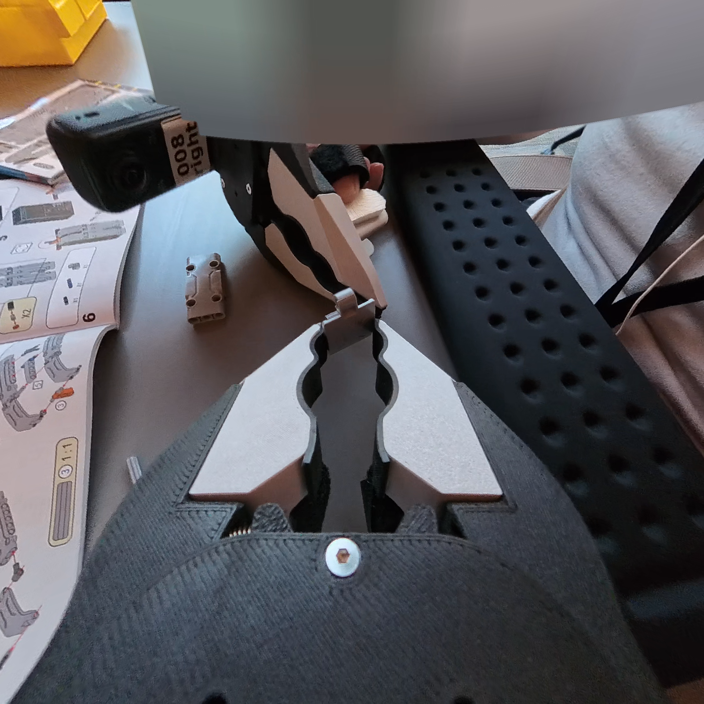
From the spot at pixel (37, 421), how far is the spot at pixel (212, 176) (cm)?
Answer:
23.4cm
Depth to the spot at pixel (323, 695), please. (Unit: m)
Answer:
0.037m
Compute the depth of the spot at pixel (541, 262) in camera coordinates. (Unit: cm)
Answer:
20.1cm
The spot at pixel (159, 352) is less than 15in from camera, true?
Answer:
yes
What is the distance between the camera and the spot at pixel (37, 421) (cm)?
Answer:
14.8cm
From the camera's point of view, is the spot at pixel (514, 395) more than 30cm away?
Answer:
no
